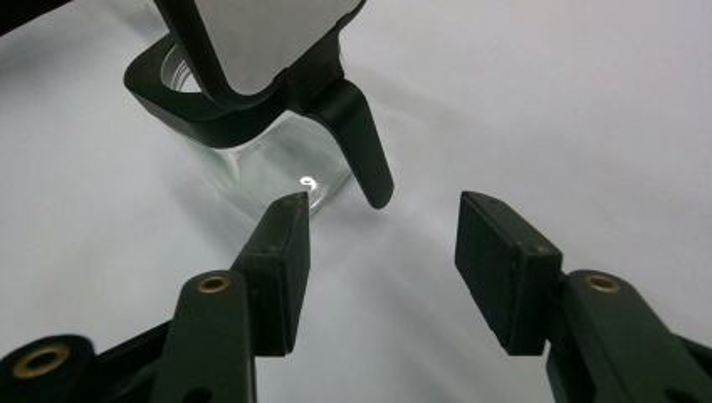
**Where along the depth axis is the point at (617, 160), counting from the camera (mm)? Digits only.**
167

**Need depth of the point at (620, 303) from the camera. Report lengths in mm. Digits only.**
63

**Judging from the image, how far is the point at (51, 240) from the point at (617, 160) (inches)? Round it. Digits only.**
12

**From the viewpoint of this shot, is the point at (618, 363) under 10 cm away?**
yes

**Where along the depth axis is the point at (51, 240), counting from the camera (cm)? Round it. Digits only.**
22

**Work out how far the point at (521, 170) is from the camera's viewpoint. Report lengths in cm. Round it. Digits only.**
18

